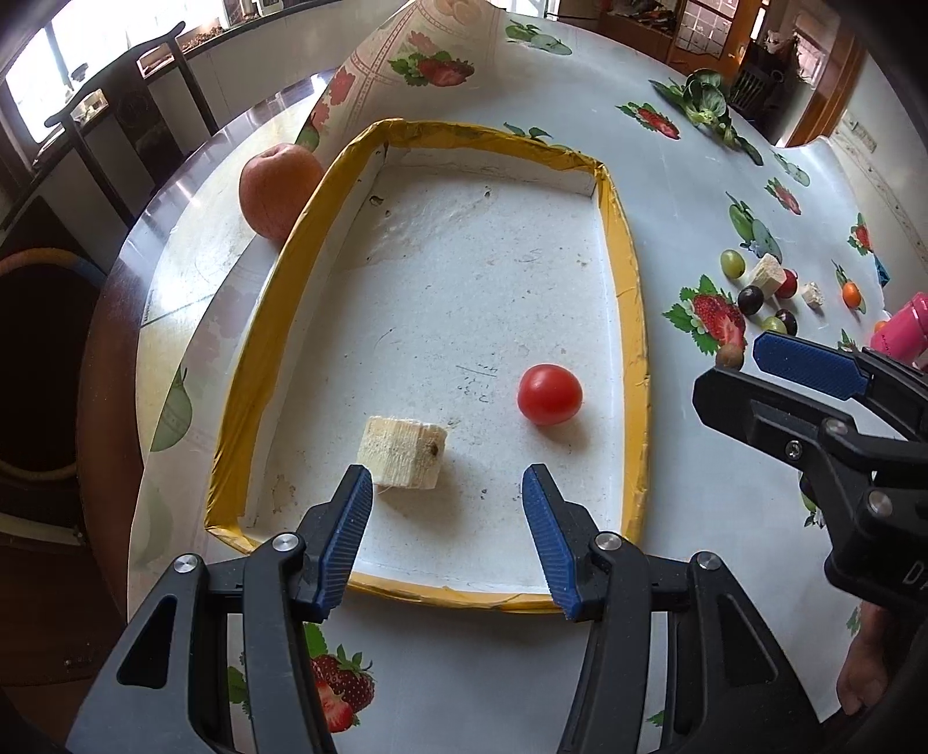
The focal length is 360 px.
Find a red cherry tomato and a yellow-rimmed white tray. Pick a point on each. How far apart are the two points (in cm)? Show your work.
Red cherry tomato: pixel (549, 391), depth ≈ 16.3 cm
Yellow-rimmed white tray: pixel (449, 257), depth ≈ 22.6 cm
Difference across the image ≈ 9.8 cm
Depth difference = 22.6 - 16.3 = 6.3 cm
Straight-line distance = sqrt(difference across the image^2 + depth difference^2) = sqrt(9.8^2 + 6.3^2) = 11.7 cm
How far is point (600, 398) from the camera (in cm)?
18.9
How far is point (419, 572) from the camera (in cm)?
15.3
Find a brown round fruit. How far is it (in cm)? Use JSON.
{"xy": [278, 181], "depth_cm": 19.5}
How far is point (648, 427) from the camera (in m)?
0.146
